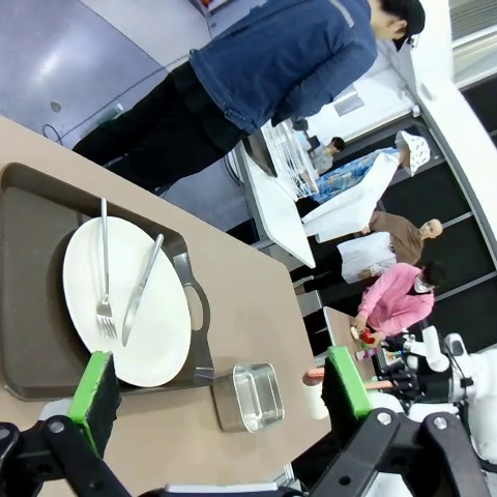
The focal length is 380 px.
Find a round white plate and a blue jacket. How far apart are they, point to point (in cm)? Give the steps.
Round white plate: pixel (145, 322), depth ≈ 54.5 cm
Blue jacket: pixel (279, 62), depth ≈ 99.0 cm
Offset in the image plane ≈ 71.9 cm
Depth offset = 99.0 - 54.5 = 44.5 cm
Total distance = √(offset in the image plane² + depth offset²) = √(71.9² + 44.5²) = 84.6 cm
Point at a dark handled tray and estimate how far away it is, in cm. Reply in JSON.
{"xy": [25, 300], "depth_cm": 39.0}
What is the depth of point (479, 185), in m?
3.357
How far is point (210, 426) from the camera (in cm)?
59.4
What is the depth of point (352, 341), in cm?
236.0
